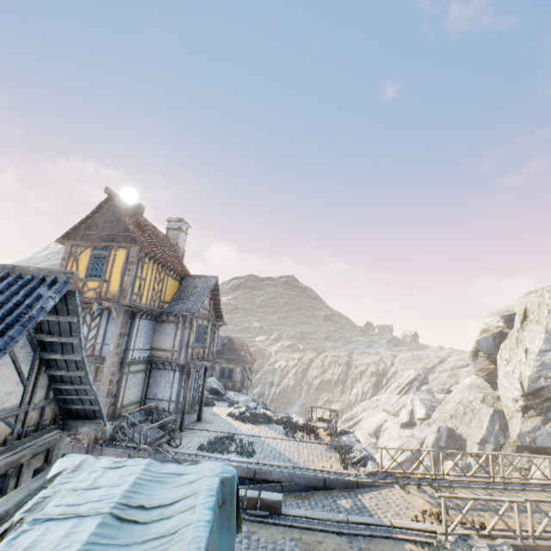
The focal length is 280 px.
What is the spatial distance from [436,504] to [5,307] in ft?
48.5

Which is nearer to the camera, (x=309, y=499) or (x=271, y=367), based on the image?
(x=309, y=499)

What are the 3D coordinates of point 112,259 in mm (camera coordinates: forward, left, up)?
(14398, 8527, 832)

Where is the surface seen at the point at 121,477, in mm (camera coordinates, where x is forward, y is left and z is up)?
(4742, 2645, -3475)

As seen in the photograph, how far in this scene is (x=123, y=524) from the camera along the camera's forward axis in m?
3.72

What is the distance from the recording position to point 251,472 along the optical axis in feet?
41.1

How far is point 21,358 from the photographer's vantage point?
479 centimetres

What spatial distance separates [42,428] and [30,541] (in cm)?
286

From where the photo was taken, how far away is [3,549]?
304 centimetres

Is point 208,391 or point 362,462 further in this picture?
point 208,391

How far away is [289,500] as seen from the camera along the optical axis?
1165 centimetres

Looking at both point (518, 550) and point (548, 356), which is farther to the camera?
point (548, 356)

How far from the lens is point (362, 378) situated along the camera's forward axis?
59562 mm

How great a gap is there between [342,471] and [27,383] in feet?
42.5

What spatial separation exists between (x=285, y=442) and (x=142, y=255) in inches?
532

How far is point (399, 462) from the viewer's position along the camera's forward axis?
2997cm

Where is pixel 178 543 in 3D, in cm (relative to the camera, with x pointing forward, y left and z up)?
(339, 119, -330)

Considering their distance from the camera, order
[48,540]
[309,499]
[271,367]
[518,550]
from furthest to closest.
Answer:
[271,367] → [309,499] → [518,550] → [48,540]

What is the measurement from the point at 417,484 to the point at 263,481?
6828mm

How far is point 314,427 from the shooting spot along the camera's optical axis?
1784cm

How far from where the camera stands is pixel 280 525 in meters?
8.77

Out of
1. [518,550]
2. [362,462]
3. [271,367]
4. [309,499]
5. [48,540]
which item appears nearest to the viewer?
[48,540]

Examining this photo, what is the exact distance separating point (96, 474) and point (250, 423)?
16344 millimetres
